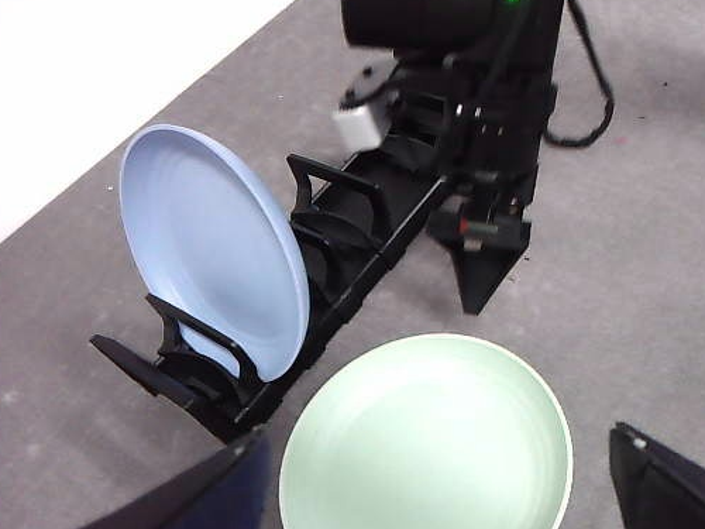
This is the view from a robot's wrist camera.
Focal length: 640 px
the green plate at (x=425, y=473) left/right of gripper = Left.
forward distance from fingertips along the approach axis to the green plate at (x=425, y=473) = 26.8 cm.
